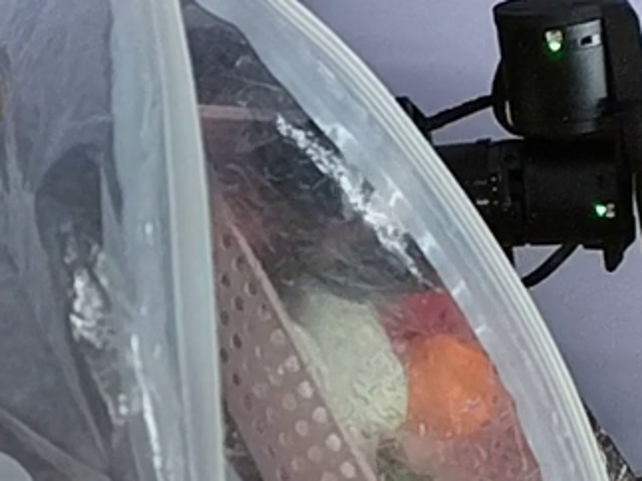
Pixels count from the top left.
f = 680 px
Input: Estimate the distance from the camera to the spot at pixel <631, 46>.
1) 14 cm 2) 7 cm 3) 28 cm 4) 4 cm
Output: 3) 28 cm
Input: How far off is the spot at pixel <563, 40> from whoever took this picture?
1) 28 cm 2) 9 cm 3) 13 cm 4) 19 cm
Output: 1) 28 cm
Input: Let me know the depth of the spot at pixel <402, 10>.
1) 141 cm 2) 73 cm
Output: 2) 73 cm
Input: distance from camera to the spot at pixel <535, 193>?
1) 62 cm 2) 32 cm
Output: 2) 32 cm
